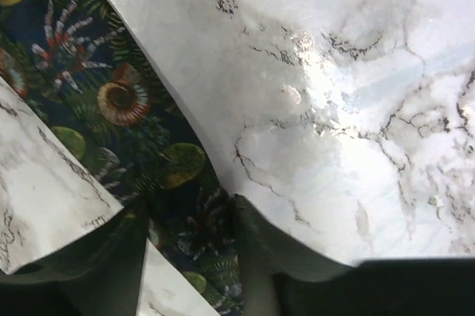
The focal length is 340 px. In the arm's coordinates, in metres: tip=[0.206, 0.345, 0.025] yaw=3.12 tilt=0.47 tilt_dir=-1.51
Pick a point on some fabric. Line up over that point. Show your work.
Fabric: at (24, 3)
Going straight down, the gripper lands at: (190, 203)
Offset right in the picture ≈ -0.057 m
Offset up in the picture ≈ 0.081 m
Picture right, in the arm's axes = (cos(yaw), sin(yaw)) = (cos(3.12), sin(3.12)) = (-1.000, 0.022)
Picture up, in the arm's axes = (-sin(yaw), cos(yaw)) = (-0.022, -1.000)
Move = offset right · picture right + offset up · picture up = -0.057 · (-1.000, 0.022) + 0.081 · (-0.022, -1.000) = (0.055, -0.082) m
New position = tip + move = (0.206, 0.345) + (0.055, -0.082) = (0.261, 0.263) m
Length of the move = √(0.055² + (-0.082)²) = 0.099 m
Lined up already (within 0.02 m)? 0.099 ≥ 0.02, so no
